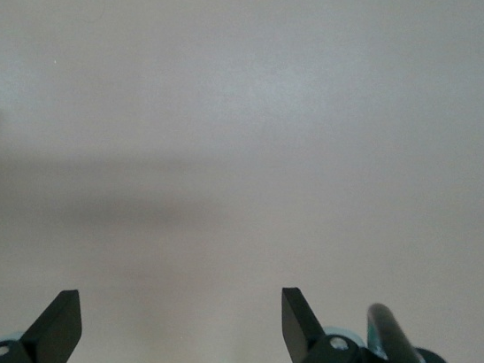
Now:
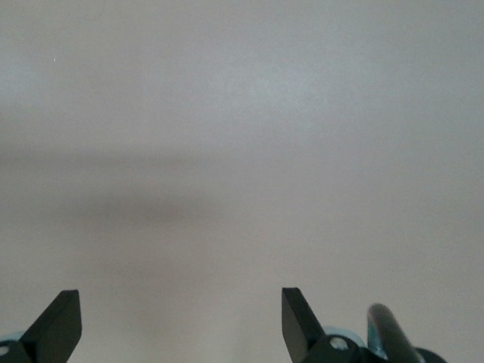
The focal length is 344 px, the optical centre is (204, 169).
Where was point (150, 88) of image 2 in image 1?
[150, 90]
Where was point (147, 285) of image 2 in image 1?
[147, 286]
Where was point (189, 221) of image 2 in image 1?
[189, 222]
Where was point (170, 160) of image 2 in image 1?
[169, 161]
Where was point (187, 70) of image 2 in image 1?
[186, 71]
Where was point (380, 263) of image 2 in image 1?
[380, 263]
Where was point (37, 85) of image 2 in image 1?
[38, 86]
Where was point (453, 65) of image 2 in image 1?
[450, 65]
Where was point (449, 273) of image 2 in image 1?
[449, 272]
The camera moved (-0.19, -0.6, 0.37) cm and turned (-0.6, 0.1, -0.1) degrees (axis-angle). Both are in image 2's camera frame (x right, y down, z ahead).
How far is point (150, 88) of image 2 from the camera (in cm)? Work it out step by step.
Match in image 1: (150, 90)
Lens distortion: small
With the camera's turn undone = (150, 90) rotated by (0.6, -0.1, 0.1) degrees = (149, 86)
Parallax in y = 86 − 88 = -2 px, too small to triangulate
Depth by eye ≈ 60.3 cm
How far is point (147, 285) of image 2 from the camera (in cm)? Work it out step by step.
Match in image 1: (147, 286)
Lens distortion: small
With the camera's turn undone = (147, 286) rotated by (0.6, -0.1, 0.1) degrees = (146, 282)
Parallax in y = 282 − 285 = -3 px, too small to triangulate
Depth by eye ≈ 66.2 cm
